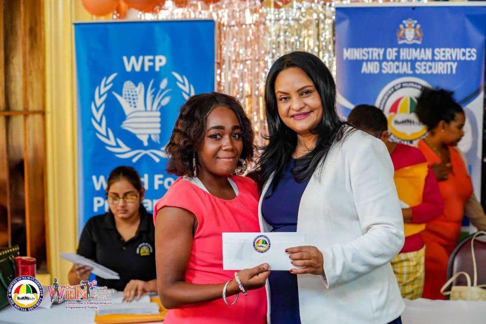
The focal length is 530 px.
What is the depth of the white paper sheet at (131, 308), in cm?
237.3
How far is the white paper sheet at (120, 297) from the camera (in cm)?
267.8
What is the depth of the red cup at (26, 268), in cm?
276.6
